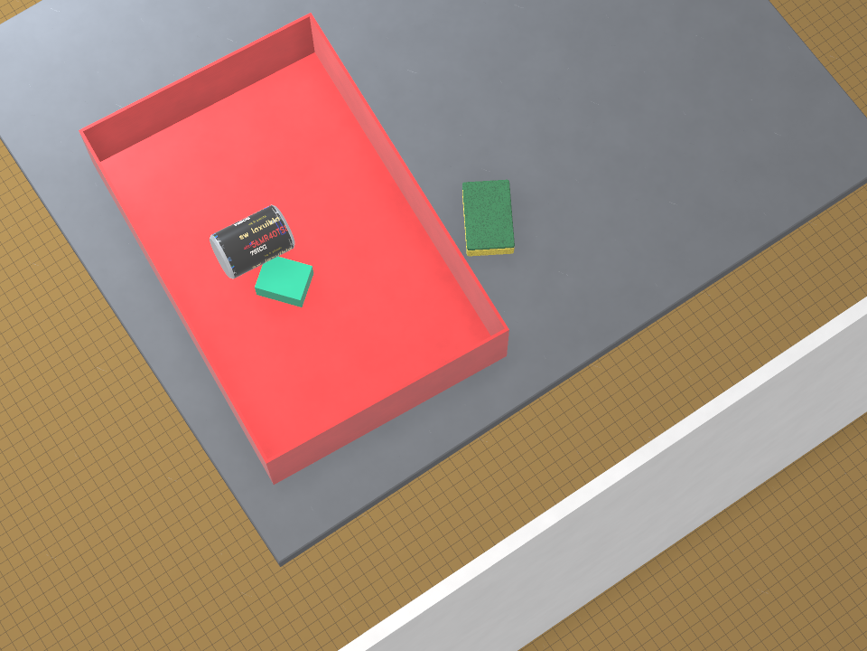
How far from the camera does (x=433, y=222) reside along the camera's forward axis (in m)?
2.72

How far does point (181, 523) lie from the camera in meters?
3.39

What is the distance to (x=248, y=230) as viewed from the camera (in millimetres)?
2699

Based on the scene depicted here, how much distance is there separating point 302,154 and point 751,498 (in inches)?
44.77

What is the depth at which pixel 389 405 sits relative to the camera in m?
2.64

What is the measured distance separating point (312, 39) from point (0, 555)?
3.884ft

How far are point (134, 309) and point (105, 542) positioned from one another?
75.9 centimetres

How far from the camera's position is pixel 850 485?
3408mm

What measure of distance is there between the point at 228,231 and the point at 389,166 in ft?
0.93

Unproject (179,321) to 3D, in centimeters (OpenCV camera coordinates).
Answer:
(-38.7, -0.6, 276.6)

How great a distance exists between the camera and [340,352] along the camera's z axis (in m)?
2.75

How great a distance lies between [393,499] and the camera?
3.40 metres

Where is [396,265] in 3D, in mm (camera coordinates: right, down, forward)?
(-56, -92, 2791)

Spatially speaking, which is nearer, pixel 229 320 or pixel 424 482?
pixel 229 320

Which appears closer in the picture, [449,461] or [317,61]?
[317,61]

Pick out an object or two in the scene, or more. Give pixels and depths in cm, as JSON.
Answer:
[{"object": "sponge", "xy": [488, 218], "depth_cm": 278.6}, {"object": "can", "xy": [252, 241], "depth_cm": 269.5}]

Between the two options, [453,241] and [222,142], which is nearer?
[453,241]

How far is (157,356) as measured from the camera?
2.75m
